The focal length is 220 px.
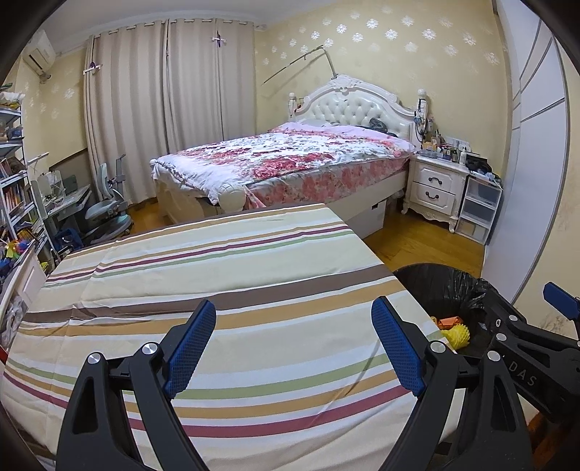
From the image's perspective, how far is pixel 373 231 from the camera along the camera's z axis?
5.280 ft

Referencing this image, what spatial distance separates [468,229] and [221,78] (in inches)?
136.34

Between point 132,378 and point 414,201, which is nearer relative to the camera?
point 132,378

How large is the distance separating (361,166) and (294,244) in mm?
978

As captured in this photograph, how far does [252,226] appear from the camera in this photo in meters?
0.445

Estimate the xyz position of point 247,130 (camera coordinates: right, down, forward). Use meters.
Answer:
(-0.697, -1.726, 3.059)

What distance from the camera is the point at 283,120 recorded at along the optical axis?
3000 millimetres

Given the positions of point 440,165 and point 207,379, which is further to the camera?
point 440,165

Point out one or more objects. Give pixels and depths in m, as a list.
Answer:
- desk chair (105,207): 1.593 m
- bed (290,156): 0.994 m
- striped tablecloth (203,275): 0.322 m
- white nightstand (435,188): 1.540 m

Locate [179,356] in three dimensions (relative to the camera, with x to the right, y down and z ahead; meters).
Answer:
(-0.043, 0.043, 0.069)

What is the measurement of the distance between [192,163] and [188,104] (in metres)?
2.019

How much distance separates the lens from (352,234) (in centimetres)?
39.8

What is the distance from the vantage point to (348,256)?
34.5 cm

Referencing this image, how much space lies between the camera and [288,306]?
26.6 centimetres

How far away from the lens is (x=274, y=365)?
199mm

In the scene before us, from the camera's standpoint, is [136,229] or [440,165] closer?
[440,165]

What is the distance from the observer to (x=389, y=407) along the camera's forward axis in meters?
0.148

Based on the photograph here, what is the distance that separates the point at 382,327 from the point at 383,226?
1739 millimetres
